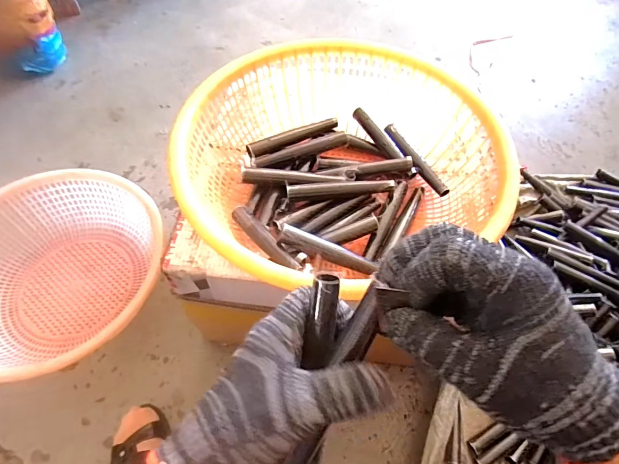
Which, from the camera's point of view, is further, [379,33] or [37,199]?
[379,33]

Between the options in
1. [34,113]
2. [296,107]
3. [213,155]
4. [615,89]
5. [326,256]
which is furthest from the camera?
[615,89]

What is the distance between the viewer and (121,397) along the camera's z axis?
2.298ft

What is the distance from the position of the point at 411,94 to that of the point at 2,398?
2.852 feet

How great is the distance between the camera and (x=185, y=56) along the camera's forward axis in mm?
1198

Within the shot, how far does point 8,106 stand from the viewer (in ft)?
3.424

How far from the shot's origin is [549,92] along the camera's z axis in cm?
115.0

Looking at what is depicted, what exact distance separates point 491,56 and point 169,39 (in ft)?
3.416

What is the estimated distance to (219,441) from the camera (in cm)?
19.2

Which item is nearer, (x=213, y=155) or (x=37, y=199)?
(x=213, y=155)

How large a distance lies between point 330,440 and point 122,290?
0.506 metres

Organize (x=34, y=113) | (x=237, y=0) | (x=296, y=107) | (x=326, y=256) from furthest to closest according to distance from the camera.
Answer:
(x=237, y=0) > (x=34, y=113) > (x=296, y=107) > (x=326, y=256)

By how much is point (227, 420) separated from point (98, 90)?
3.829ft

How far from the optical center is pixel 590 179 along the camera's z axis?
0.911 metres

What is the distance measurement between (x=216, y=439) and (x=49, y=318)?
739 millimetres

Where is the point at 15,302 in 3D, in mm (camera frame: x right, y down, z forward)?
(-583, 140, 772)

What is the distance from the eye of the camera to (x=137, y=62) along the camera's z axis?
3.838ft

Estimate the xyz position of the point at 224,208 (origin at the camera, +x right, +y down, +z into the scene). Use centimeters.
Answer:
(-11.5, -3.3, 52.1)

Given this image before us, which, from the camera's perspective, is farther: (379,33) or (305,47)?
(379,33)

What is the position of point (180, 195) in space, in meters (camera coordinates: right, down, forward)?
(-0.139, -0.039, 0.412)

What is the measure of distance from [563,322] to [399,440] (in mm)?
587

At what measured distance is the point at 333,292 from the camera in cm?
23.7

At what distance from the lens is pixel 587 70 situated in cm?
120.5
